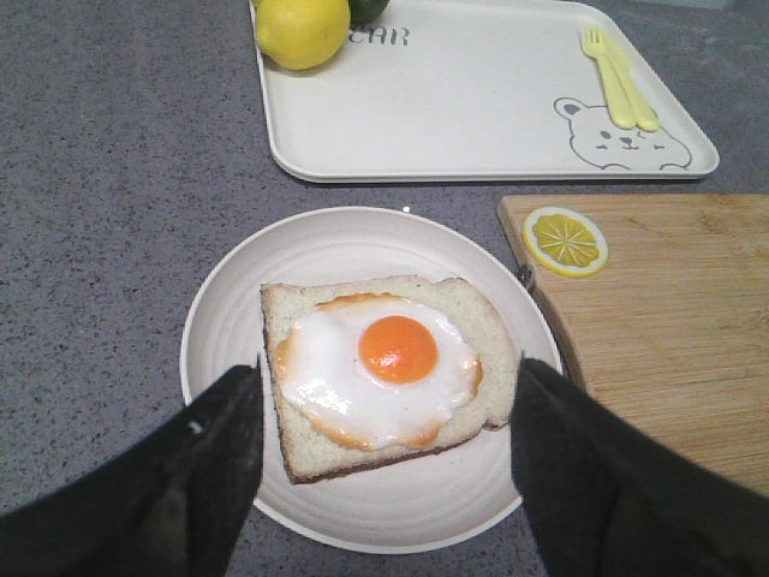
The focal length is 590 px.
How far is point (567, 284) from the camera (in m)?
0.37
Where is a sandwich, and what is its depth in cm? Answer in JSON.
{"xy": [386, 367], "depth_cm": 30.0}
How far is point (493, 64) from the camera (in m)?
0.55
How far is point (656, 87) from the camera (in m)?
0.56
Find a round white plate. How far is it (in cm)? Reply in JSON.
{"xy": [395, 511], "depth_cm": 27.7}
